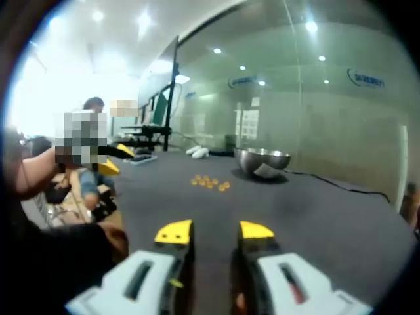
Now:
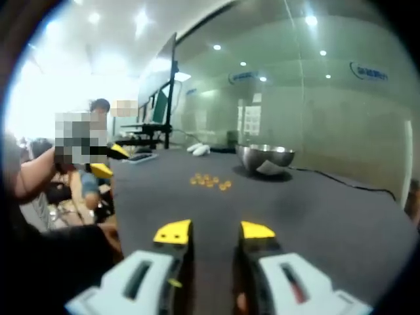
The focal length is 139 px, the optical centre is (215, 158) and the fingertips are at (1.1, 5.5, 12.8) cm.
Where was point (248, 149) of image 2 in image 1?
[246, 153]
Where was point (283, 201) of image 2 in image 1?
[280, 202]
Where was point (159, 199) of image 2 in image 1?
[163, 199]
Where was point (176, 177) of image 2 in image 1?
[177, 178]
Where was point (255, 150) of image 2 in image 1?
[253, 154]
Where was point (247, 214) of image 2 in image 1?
[245, 215]
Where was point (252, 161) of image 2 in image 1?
[250, 164]
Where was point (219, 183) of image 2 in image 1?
[218, 184]
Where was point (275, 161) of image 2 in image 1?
[272, 164]
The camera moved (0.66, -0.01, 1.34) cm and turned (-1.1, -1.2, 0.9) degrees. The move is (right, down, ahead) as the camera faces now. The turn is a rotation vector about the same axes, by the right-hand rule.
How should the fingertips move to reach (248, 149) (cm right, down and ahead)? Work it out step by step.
Match in image 1: (246, 153)
Lens distortion: small
With the camera's turn undone = (246, 153) rotated by (1.1, 1.2, -0.9) degrees = (249, 150)
Parallax in x = 249 - 248 = 1 px, too small to triangulate
Depth ≈ 36.6 cm
Right of the camera ≈ 9.0 cm
Down from the camera ≈ -2.4 cm
From the fingertips = (right, down, depth) - fingertips = (9.0, -2.4, 36.6) - (1.1, 5.5, 12.8) = (7.9, -7.9, 23.8) cm
If I closed now, would that point be between the fingertips? no
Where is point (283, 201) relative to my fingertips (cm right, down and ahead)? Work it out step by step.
Match in image 1: (280, 202)
Lens distortion: too large to triangulate
Depth ≈ 25.3 cm
Right of the camera ≈ 14.3 cm
Down from the camera ≈ 8.8 cm
From the fingertips = (right, down, depth) - fingertips = (14.3, 8.8, 25.3) - (1.1, 5.5, 12.8) = (13.2, 3.3, 12.5) cm
If I closed now, would that point be between the fingertips? no
